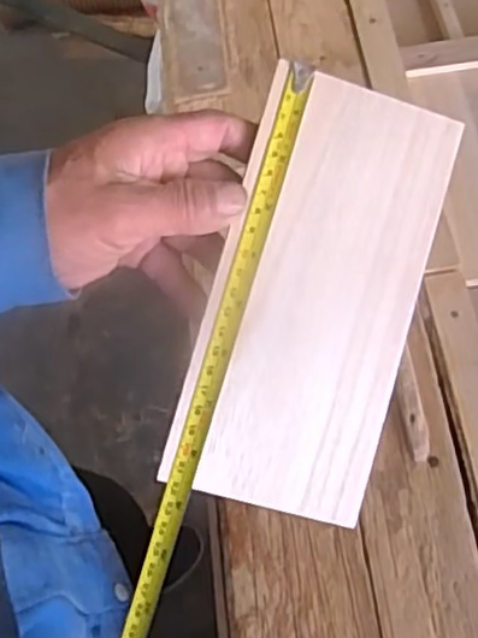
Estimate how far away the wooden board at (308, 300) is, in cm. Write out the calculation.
Opposite edges: (376, 92), (255, 506)
Real size ≈ 21.5 cm
Size in pixels = √((376 - 255)² + (506 - 92)²) = 431 px
Focal length ≈ 750 px
Distance = focal length · real size / size in pixels = 750 · 21.5 / 431 = 37.4 cm
